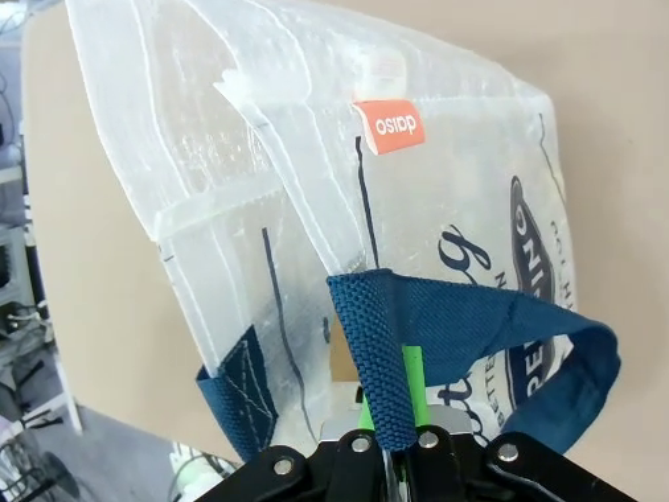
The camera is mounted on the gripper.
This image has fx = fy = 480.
Operator: Please estimate how far the navy strap handle seen at (380, 341) lies from the point at (87, 474). In meters, please. Reply in plain English.
Robot: Measured in 3D, the distance from the navy strap handle seen at (380, 341) to the point at (87, 474) is 2.778 m.
Operator: Please estimate how far the point at (623, 267) lies from the point at (57, 426). In meters, please. Reply in plain English.
Robot: Measured in 3D, the distance from the point at (623, 267) to the point at (57, 426) is 2.698 m.
Operator: Please estimate how far the point at (632, 418) lies from the point at (53, 451). In meters, please. Reply in plain English.
Robot: Measured in 3D, the distance from the point at (632, 418) to the point at (53, 451) is 2.915 m.
Operator: Please estimate how far the point at (436, 28) lies from the point at (636, 440). In meters, please. Reply in plain English.
Robot: Measured in 3D, the distance from the point at (436, 28) to the point at (636, 440) is 0.405 m.
